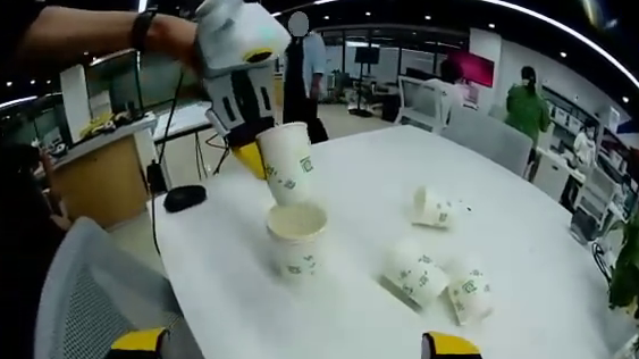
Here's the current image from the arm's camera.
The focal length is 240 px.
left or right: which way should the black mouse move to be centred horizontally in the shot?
right

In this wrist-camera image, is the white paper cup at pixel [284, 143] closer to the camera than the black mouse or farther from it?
closer

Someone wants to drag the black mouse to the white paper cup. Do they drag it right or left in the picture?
right

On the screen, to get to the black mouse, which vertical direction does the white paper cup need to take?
down

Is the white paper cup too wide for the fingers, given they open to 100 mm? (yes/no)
no

